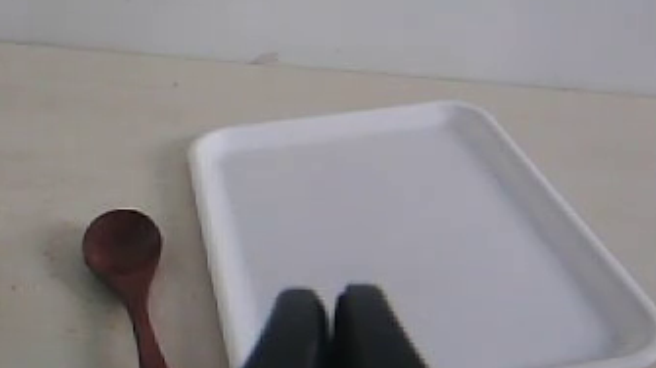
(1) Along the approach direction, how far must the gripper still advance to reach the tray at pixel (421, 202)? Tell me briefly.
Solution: 0.401 meters.
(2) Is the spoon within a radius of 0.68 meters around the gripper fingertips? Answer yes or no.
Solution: Yes
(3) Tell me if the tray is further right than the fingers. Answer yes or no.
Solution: Yes
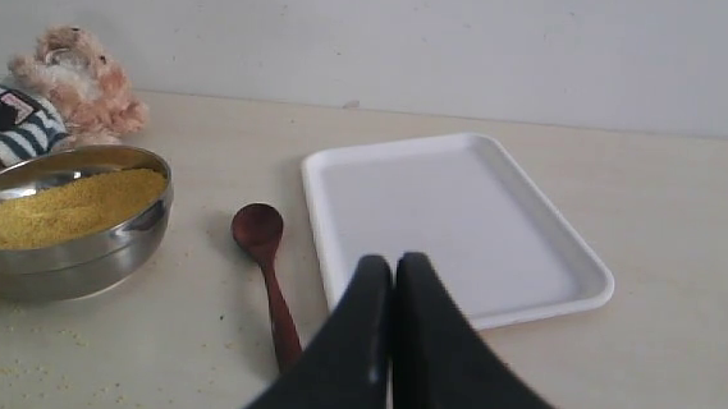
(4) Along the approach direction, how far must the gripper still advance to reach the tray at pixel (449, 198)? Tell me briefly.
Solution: 0.401 meters.
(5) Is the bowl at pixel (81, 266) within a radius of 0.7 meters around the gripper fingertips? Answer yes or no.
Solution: Yes
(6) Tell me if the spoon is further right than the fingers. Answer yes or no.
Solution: No
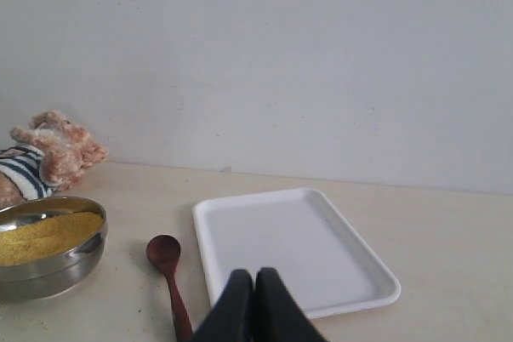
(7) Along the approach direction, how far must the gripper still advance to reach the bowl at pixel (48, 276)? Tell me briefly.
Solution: 0.251 meters.
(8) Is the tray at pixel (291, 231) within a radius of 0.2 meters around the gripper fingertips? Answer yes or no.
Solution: No
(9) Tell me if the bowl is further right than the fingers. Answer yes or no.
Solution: No
